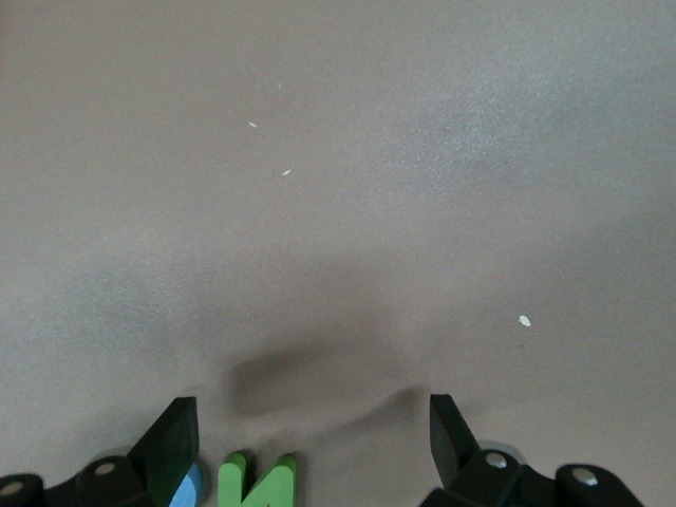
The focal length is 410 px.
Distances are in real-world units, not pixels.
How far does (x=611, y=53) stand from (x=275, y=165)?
134 millimetres

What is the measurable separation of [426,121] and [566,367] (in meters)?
0.111

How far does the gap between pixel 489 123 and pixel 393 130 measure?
3.7cm

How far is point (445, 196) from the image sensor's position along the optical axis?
15.7 centimetres

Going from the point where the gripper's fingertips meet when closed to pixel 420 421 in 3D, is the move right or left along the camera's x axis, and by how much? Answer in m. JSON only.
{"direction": "right", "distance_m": 0.043}

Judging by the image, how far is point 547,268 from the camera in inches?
6.22

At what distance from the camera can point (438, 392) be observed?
162 mm

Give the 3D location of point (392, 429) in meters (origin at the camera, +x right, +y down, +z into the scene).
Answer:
(0.021, 0.070, 0.163)

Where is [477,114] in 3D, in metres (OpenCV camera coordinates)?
(0.052, -0.053, 0.155)

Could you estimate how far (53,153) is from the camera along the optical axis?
0.520ft

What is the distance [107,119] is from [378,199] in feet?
0.360

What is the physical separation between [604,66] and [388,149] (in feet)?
0.287

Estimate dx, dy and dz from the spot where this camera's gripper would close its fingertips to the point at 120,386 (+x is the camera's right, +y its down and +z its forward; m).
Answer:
(-0.078, -0.007, 0.000)

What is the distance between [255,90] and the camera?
0.156 m

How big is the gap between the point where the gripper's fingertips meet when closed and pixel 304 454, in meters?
0.021

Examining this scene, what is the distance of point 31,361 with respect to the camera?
0.164 m

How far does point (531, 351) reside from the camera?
0.526ft

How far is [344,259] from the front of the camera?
0.159 m

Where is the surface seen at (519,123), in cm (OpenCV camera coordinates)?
(6.8, -5.0, 15.5)

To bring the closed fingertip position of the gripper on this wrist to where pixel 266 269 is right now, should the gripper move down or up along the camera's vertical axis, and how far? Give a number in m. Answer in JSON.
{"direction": "up", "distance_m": 0.054}

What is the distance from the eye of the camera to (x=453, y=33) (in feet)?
0.502

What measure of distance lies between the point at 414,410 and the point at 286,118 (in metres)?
0.125
